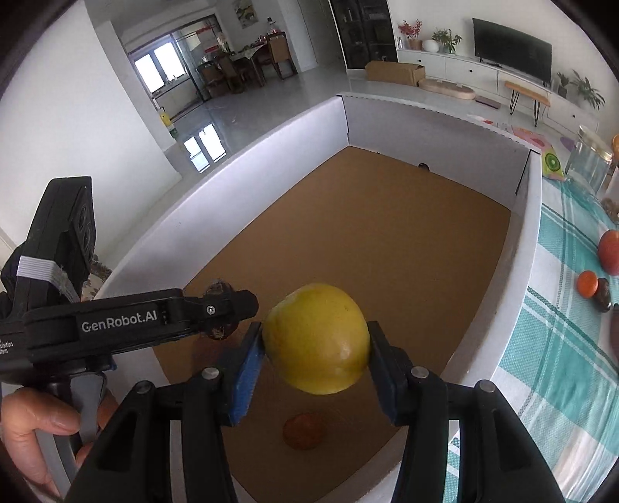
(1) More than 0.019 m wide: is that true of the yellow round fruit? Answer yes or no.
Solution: Yes
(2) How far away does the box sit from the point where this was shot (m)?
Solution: 0.26
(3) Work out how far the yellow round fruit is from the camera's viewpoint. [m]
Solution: 0.08
